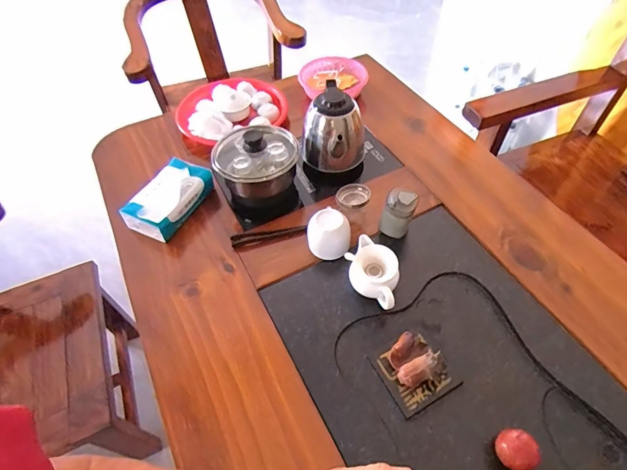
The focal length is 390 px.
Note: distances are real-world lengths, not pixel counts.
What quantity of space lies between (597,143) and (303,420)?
4.879ft

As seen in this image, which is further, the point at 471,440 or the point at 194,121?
the point at 194,121

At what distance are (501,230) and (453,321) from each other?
210 millimetres

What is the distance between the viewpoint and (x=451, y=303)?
0.638 meters

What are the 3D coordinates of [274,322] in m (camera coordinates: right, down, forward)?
(-0.062, 0.139, 0.619)

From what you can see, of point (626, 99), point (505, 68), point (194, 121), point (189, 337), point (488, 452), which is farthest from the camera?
point (505, 68)

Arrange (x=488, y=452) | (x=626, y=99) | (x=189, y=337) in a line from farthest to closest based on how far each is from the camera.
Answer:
(x=626, y=99), (x=189, y=337), (x=488, y=452)

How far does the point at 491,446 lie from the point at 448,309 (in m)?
0.204

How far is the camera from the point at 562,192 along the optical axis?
1488mm

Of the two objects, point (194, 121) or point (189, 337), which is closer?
point (189, 337)

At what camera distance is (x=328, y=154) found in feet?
2.565

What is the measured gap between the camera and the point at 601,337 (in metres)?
0.577

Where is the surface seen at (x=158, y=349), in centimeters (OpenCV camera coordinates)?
(-23.8, 17.6, 60.3)

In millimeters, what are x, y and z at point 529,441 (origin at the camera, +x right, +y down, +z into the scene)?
(270, 258, 471)

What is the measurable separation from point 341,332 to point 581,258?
44.4 centimetres

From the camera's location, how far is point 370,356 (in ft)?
1.924

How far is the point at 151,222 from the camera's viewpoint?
0.690 m

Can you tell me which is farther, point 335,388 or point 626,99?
point 626,99

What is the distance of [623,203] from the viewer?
115.0cm

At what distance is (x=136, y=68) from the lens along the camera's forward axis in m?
1.374

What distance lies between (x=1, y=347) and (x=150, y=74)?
0.953m

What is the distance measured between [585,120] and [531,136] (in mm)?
448

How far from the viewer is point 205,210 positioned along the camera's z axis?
799 millimetres
